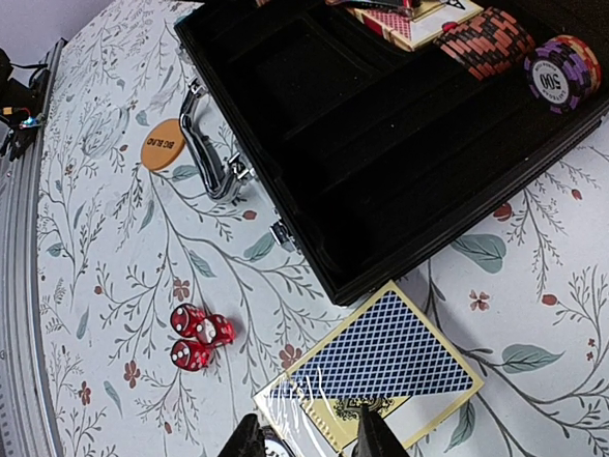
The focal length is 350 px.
Would a block dropped immediately to the image-right of the top purple chip at pixel (562,70) crowd the space between the top purple chip at pixel (562,70) and the orange disc?
no
Dragging a cursor across the photo from the left edge to the right edge, which would it pass first, the orange disc or the top purple chip at pixel (562,70)?
the orange disc
Suppose a laser rangefinder on the camera measures both. Which reflection returns sooner, the orange disc or the top purple chip at pixel (562,70)?
the top purple chip
Cutting a taut straight cable from the camera to each object, which object, the top purple chip at pixel (562,70) or the orange disc, gets the shorter cable?
the top purple chip
